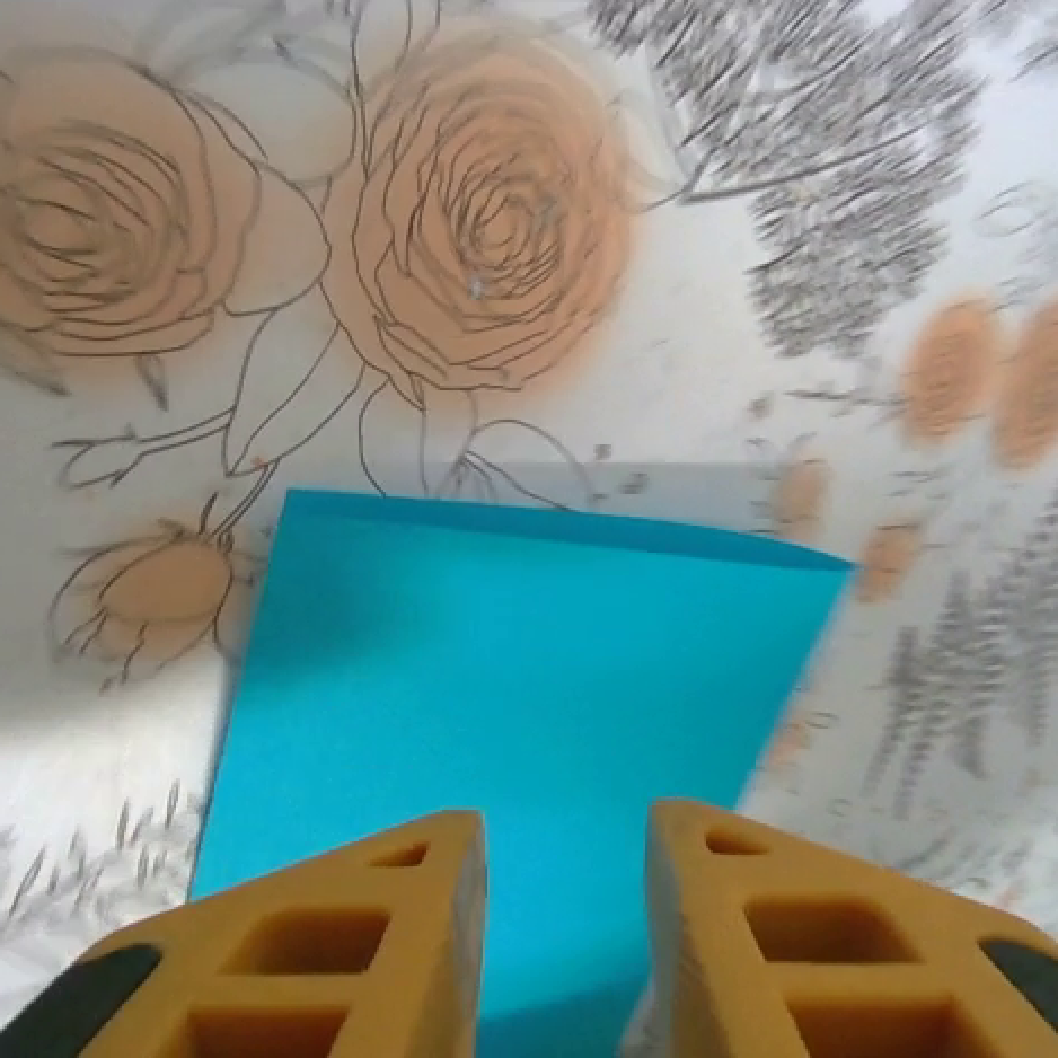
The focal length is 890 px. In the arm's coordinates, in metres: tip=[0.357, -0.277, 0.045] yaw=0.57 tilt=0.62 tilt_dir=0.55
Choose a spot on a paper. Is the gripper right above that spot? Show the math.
Paper: pixel (549, 673)
Spot straight below the gripper: (416, 690)
Offset right in the picture ≈ 0.020 m
Offset up in the picture ≈ -0.006 m
Picture right, in the arm's axes = (cos(yaw), sin(yaw)) = (cos(0.57), sin(0.57)) = (0.842, 0.540)
Picture up, in the arm's axes = (-sin(yaw), cos(yaw)) = (-0.540, 0.842)
Move = offset right · picture right + offset up · picture up = 0.020 · (0.842, 0.540) + (-0.006) · (-0.540, 0.842) = (0.020, 0.006) m
Goal = tip + move = (0.357, -0.277) + (0.020, 0.006) = (0.377, -0.271) m
Length of the move = √(0.020² + 0.006²) = 0.021 m
Lined up (within 0.02 m)? 0.021 ≥ 0.02, so no
